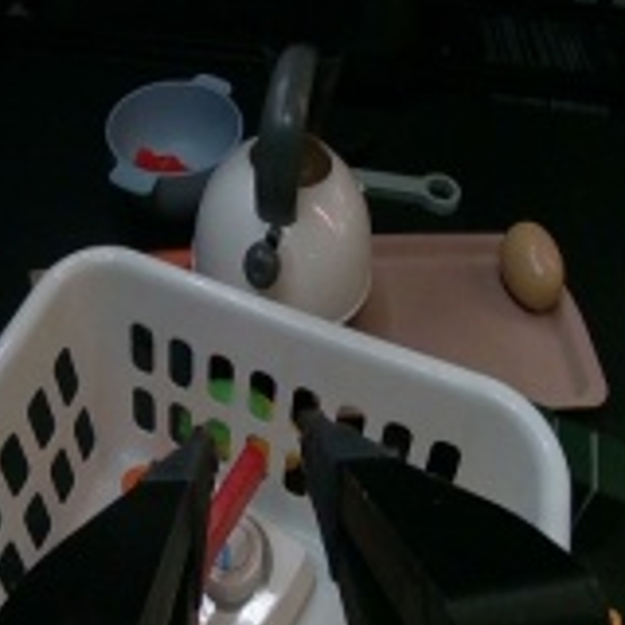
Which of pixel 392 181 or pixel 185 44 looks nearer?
pixel 392 181

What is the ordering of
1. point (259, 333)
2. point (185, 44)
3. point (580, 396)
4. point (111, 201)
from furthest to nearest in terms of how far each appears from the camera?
1. point (185, 44)
2. point (111, 201)
3. point (580, 396)
4. point (259, 333)

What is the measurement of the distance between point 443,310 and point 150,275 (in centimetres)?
27.1

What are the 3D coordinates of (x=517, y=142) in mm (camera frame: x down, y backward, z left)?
(-139, -702, -222)

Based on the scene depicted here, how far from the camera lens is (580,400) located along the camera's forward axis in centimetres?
46.8

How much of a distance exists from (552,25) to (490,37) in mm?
100

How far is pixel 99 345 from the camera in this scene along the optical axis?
14.18 inches

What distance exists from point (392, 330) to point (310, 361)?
0.193m

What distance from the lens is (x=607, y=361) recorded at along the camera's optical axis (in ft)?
1.701

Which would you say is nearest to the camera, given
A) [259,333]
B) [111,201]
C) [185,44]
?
[259,333]

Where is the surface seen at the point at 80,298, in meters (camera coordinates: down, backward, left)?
(-0.006, -0.341, 0.133)

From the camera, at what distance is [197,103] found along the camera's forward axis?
0.616 meters

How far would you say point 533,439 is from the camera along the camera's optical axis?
28.7 cm

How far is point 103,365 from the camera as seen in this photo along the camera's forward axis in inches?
14.47

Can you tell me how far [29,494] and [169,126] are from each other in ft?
1.199

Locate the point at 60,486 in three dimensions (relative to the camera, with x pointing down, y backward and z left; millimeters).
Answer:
(79, -355, 153)

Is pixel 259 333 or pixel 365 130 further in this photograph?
pixel 365 130

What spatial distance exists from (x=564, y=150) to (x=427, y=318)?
287mm

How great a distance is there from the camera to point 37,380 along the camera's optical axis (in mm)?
316

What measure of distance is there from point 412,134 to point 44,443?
0.486 m

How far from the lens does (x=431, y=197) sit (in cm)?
61.4

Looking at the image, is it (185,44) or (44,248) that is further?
(185,44)

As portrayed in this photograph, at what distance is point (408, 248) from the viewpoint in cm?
55.9
